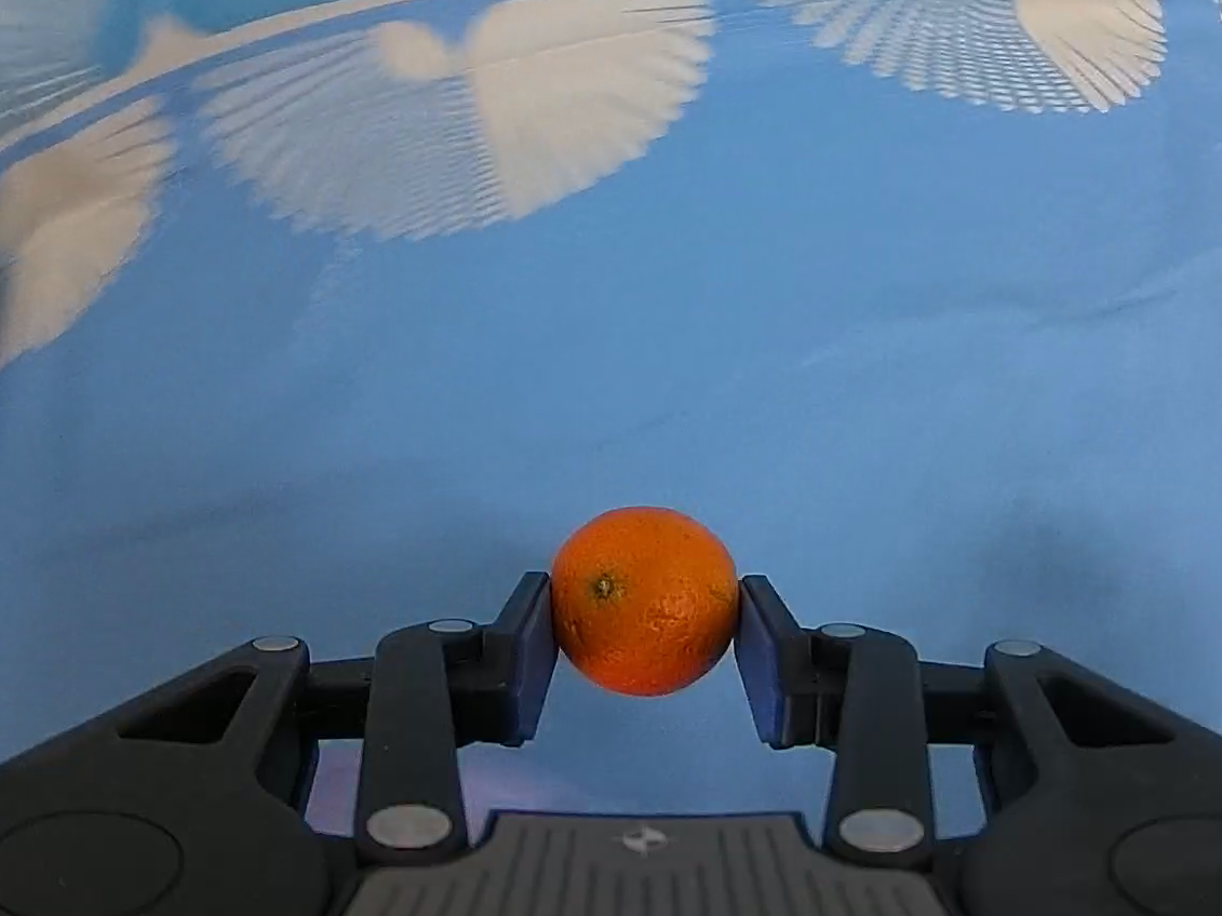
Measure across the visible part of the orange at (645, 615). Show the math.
Physical span: about 3.3 cm
Edge pixels: (645, 508), (645, 695)
Span in pixels = 695 - 508 = 187 px
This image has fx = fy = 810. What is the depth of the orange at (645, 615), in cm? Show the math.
Distance = focal length * physical span / span in pixels = 810 * 3.3 / 187 = 14.3 cm
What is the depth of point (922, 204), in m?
0.34
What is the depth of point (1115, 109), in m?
0.36
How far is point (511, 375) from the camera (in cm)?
31.0
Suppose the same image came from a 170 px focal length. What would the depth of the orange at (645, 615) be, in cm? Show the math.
Distance = focal length * physical span / span in pixels = 170 * 3.3 / 187 = 3.0 cm
